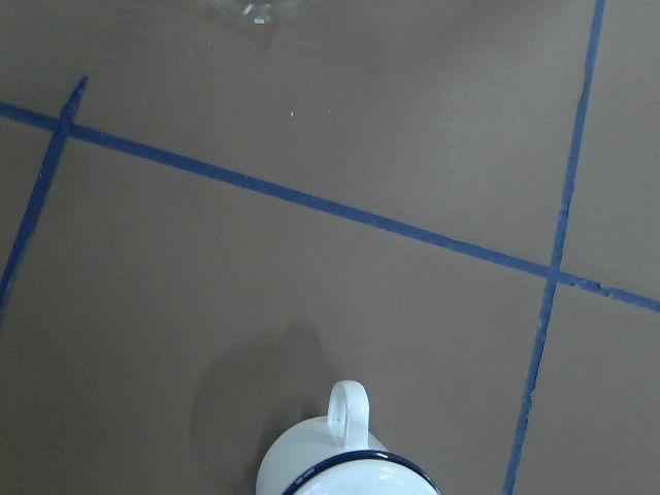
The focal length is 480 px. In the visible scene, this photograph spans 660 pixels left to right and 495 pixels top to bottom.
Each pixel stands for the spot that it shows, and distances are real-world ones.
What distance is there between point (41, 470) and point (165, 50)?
301 mm

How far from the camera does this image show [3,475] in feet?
1.007

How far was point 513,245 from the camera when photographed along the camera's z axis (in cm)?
40.2

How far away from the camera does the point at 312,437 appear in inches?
12.40

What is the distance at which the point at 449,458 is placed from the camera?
0.377 metres

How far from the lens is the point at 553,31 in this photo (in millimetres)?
426

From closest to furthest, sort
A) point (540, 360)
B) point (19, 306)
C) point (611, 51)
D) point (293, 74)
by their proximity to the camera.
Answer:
point (19, 306) < point (293, 74) < point (540, 360) < point (611, 51)

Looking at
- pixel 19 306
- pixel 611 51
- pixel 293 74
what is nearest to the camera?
pixel 19 306

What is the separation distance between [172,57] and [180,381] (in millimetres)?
233

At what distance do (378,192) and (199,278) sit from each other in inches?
5.97

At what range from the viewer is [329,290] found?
36.4 cm

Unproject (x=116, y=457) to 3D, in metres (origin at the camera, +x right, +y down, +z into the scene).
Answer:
(-0.145, 0.140, 0.323)

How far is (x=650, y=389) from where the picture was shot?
42.4cm

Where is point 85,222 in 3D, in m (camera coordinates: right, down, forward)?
(-0.168, -0.019, 0.329)

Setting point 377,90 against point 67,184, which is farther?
point 377,90

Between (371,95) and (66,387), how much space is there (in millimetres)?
306

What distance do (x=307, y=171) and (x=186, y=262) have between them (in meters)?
0.112

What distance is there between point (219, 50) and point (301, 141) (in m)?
0.091

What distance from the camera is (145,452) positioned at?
32.7cm

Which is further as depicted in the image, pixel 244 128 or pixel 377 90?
pixel 377 90

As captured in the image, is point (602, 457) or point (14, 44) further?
point (602, 457)

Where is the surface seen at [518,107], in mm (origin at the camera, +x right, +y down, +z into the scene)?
(161, -123, 412)

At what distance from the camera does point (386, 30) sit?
1.278 feet
